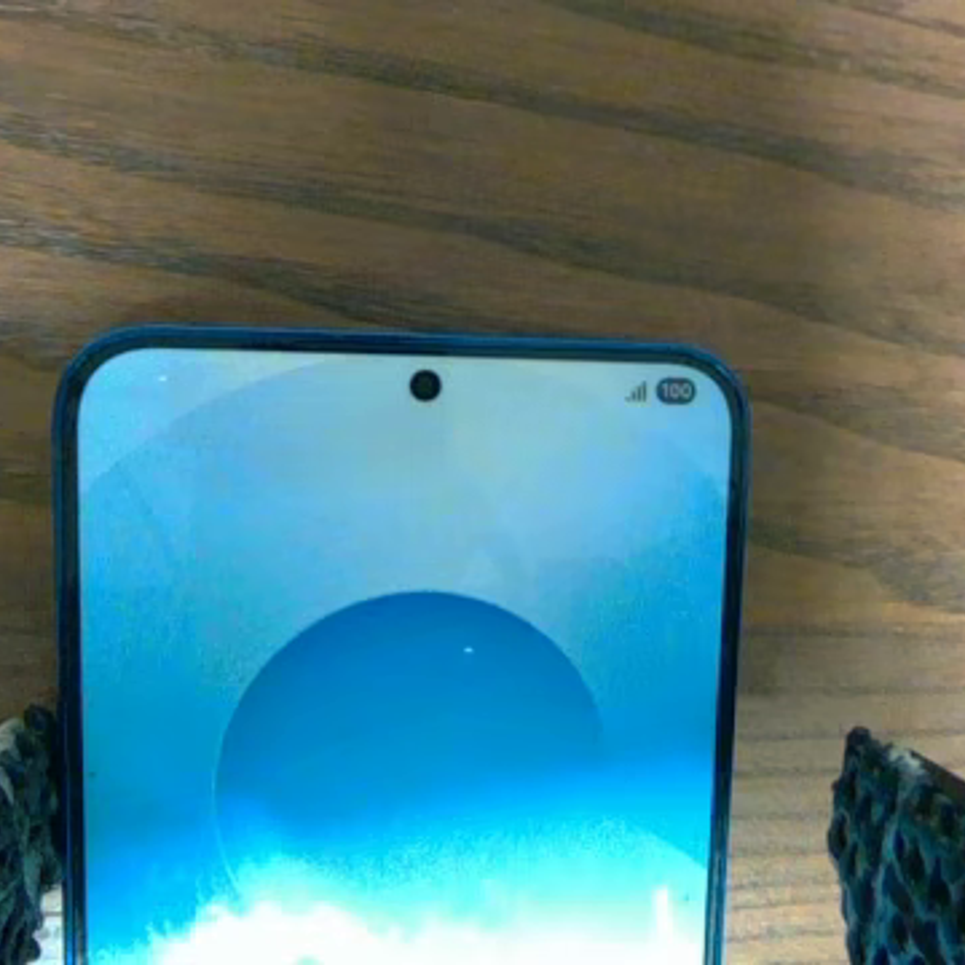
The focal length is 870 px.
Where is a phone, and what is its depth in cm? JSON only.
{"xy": [403, 526], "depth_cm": 9.2}
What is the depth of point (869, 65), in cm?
11.0
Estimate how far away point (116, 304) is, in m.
0.10
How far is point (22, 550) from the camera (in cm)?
9.5
